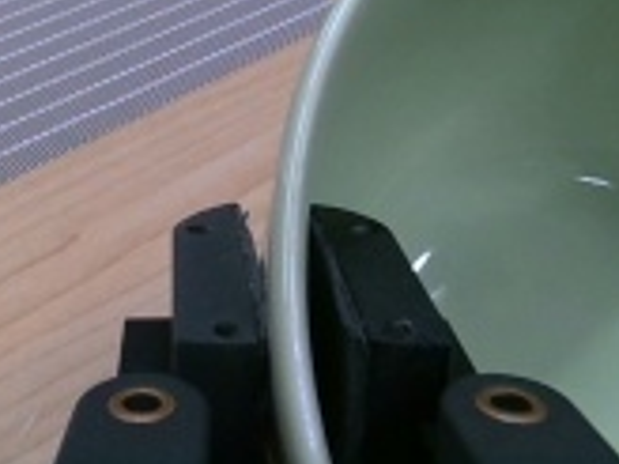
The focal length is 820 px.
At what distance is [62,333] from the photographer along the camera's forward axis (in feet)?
0.717

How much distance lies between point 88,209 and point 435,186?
14.6 cm

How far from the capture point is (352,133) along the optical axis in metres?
0.114

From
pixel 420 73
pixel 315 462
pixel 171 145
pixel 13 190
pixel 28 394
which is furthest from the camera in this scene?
pixel 171 145

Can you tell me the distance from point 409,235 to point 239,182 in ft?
0.448

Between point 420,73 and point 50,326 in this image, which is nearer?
point 420,73

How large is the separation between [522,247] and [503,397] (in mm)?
80

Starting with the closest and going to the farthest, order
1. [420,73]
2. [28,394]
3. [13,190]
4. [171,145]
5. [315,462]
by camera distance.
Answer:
[315,462] < [420,73] < [28,394] < [13,190] < [171,145]

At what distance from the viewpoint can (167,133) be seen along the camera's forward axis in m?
0.280

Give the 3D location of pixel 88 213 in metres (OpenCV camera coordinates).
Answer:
(-0.070, -0.006, 0.251)

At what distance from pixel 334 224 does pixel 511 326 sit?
0.067 metres

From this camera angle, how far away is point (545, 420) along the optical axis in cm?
7.0

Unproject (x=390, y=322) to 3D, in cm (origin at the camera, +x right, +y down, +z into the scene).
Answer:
(0.7, 0.8, 7.7)

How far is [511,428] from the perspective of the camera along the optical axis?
0.227 ft

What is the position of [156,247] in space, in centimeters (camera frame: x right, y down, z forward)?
(-4.6, 0.5, 24.4)

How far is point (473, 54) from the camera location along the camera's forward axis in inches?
4.84

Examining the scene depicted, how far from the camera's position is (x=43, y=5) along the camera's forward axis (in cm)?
33.1

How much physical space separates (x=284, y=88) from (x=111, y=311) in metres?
0.118

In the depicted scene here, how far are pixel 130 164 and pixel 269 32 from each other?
9.4 centimetres

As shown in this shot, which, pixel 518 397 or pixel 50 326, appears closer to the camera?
pixel 518 397

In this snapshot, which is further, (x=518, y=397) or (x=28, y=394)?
(x=28, y=394)

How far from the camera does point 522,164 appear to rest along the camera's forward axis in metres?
0.145

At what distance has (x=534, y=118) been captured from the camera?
5.48 inches
